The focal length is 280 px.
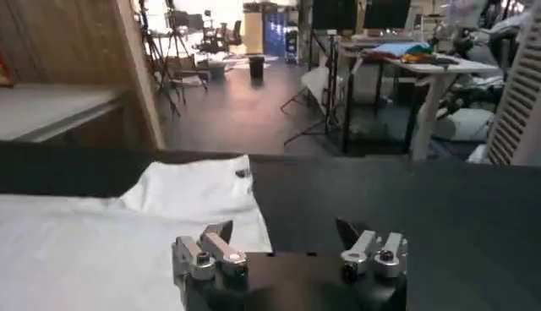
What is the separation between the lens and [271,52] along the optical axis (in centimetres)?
633.3

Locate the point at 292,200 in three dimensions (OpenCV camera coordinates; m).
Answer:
(0.029, 0.060, 0.398)

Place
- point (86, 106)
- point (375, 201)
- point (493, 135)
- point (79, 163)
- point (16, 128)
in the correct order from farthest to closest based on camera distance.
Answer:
point (493, 135)
point (86, 106)
point (16, 128)
point (79, 163)
point (375, 201)

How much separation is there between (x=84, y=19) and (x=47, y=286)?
1.220 m

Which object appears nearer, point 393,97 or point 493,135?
point 493,135

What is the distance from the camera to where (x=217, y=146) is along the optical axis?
251.2 centimetres

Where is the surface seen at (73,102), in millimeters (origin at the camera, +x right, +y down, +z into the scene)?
(-681, -191, 929)

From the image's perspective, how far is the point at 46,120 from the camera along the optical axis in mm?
783

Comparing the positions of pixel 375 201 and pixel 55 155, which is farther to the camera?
pixel 55 155

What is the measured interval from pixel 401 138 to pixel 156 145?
2170 mm

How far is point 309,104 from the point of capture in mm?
3466

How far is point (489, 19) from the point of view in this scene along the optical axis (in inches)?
88.12

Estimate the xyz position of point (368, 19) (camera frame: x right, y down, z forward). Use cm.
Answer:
(123.6, -180.9, 354.2)

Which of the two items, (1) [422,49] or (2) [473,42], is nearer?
(1) [422,49]

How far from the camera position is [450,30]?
238.4 cm

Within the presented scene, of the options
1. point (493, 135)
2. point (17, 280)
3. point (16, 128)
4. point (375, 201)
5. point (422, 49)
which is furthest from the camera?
point (422, 49)

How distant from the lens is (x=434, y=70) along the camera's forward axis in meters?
1.240

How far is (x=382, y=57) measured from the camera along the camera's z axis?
1627 mm

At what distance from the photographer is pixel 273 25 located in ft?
19.958

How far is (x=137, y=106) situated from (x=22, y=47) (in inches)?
27.17

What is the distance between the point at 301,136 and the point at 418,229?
2298mm

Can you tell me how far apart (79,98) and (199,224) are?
92.5cm

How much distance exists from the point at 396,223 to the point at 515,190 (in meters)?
0.212
